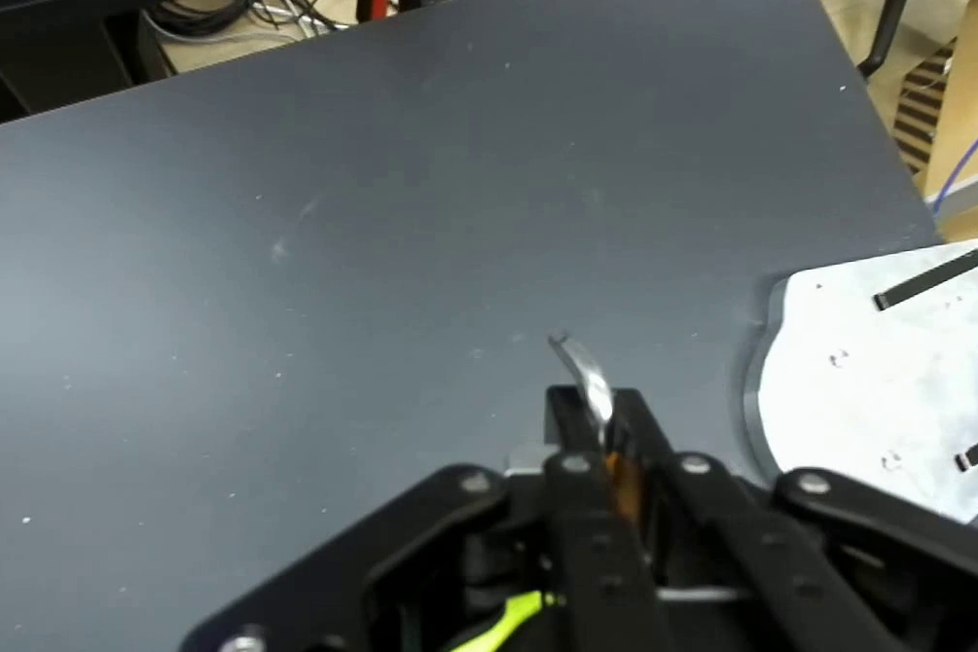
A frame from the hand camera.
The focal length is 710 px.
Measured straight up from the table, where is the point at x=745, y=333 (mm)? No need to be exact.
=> 0 millimetres
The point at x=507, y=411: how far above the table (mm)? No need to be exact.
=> 0 millimetres
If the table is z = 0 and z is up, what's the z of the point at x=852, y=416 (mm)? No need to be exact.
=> 21 millimetres
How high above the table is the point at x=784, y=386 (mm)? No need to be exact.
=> 20 millimetres
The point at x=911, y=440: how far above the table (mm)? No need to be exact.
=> 21 millimetres
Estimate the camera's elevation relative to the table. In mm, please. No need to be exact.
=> 410 millimetres
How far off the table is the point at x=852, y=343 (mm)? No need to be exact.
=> 21 millimetres
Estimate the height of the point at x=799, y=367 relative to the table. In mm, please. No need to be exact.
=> 20 millimetres
